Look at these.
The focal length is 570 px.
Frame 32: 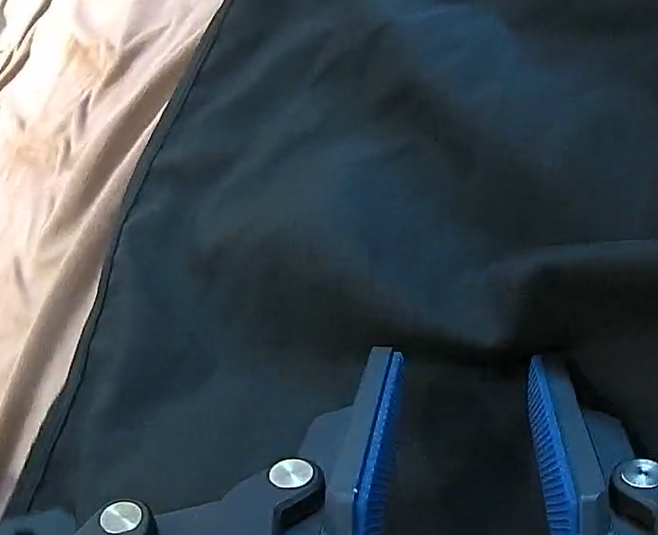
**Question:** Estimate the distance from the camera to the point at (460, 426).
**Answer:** 0.126 m

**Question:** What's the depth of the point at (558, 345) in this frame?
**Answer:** 0.117 m

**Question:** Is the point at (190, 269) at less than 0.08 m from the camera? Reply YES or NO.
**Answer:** NO

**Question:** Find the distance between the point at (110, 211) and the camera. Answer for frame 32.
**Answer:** 0.257 m

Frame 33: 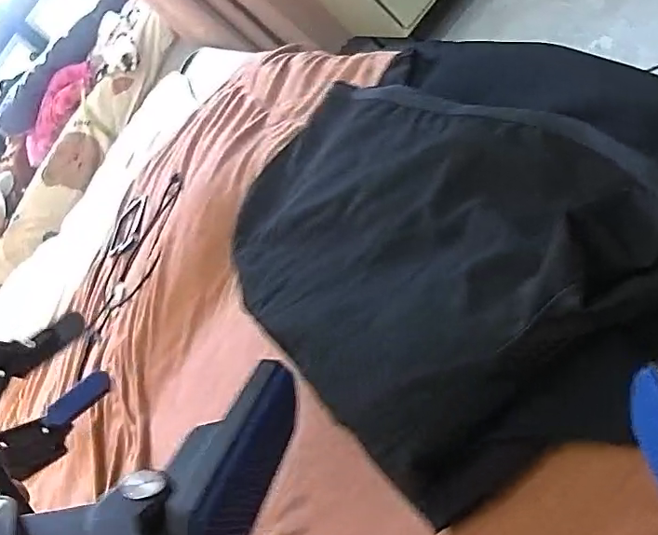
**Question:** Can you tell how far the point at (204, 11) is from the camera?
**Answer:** 1.558 m

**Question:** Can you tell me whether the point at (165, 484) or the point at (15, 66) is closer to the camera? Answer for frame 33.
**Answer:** the point at (165, 484)

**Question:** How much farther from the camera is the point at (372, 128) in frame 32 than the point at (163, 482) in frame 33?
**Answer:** 0.072 m

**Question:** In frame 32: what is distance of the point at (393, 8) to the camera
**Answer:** 0.171 m

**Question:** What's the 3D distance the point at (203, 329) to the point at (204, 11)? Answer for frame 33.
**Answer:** 1.299 m

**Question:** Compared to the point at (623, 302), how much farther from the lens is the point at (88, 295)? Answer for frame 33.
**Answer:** 0.547 m

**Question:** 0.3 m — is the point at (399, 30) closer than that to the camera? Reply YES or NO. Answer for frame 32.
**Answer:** YES

